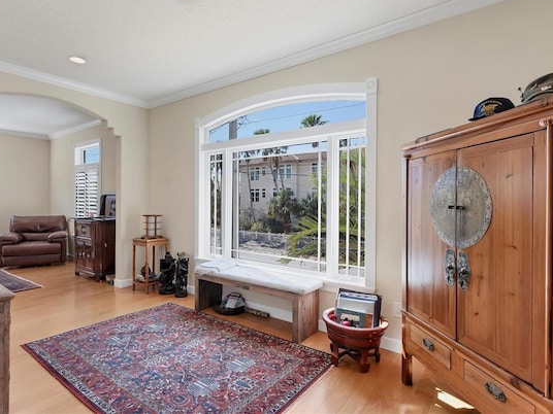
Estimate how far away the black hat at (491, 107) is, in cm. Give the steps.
Edges: (468, 119), (514, 104)
Real size ≈ 25.7 cm
Size in pixels = √((514 − 468)² + (119 − 104)²) = 48 px
Focal length ≈ 320 px
Distance from the camera = focal length × real size / size in pixels = 320 × 25.7 / 48 = 171.3 cm
